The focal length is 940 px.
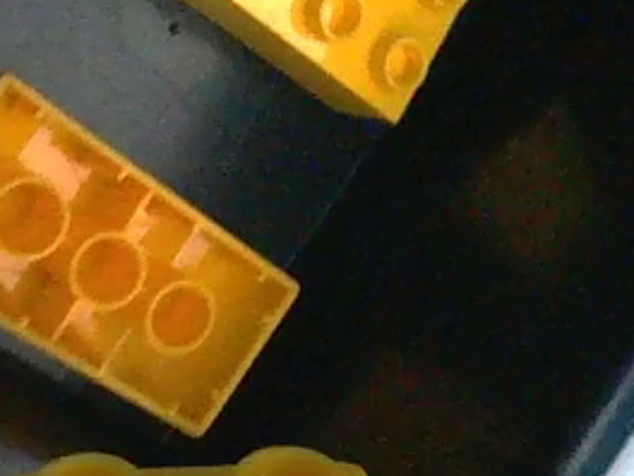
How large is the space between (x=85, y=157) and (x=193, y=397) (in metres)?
0.046

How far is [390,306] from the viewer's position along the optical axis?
170 millimetres

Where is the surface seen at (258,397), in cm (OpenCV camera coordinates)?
(-1.1, 3.1, 17.8)

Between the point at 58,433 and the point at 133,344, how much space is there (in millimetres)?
19

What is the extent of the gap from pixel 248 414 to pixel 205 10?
74 mm

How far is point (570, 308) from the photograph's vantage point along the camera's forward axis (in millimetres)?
148

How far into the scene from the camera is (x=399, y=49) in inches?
6.64

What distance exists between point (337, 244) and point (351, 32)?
4.3cm

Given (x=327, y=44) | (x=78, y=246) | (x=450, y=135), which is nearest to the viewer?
(x=78, y=246)

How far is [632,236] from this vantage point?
0.489 ft

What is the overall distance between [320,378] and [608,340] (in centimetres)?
5.2

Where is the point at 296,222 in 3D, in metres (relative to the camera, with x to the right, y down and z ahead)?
(-0.004, -0.003, 0.188)

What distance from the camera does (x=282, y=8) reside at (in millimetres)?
156

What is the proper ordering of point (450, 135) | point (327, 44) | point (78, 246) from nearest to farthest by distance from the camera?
point (78, 246)
point (327, 44)
point (450, 135)

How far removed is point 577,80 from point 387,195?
3.9 cm

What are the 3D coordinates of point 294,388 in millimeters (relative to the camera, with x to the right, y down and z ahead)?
(-4, 28, 174)

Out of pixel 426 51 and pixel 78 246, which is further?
pixel 426 51

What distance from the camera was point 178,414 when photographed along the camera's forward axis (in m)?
0.156

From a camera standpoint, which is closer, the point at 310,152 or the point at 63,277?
the point at 63,277

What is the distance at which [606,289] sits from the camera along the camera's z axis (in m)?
0.146

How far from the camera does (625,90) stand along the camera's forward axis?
0.165 metres

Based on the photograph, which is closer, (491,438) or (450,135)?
(491,438)

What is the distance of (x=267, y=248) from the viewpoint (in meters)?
0.186
